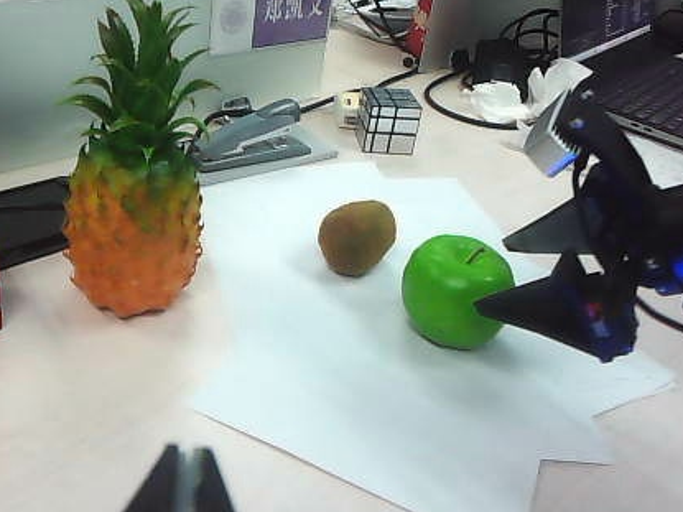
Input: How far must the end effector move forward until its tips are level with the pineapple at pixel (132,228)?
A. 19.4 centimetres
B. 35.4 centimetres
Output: B
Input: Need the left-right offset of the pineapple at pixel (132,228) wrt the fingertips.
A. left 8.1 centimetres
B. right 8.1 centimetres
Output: A
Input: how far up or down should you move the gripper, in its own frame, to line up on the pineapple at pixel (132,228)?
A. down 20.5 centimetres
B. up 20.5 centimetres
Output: A
